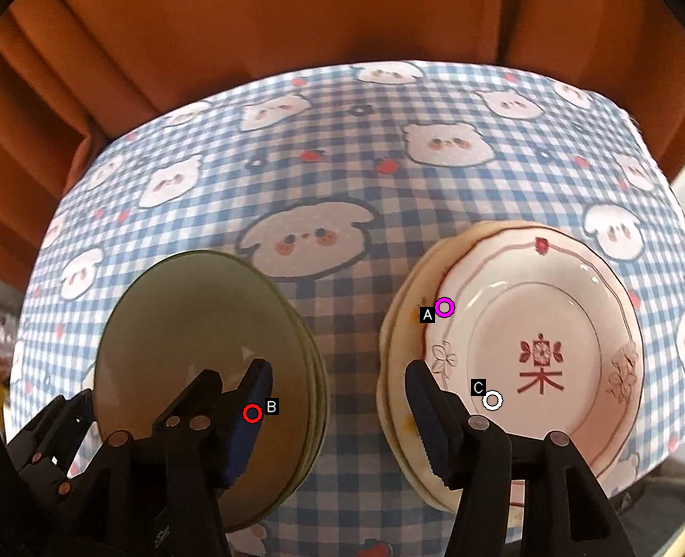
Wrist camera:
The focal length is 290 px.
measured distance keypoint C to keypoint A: 6.5 cm.
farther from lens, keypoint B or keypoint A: Keypoint A.
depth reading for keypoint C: 14.2 cm.
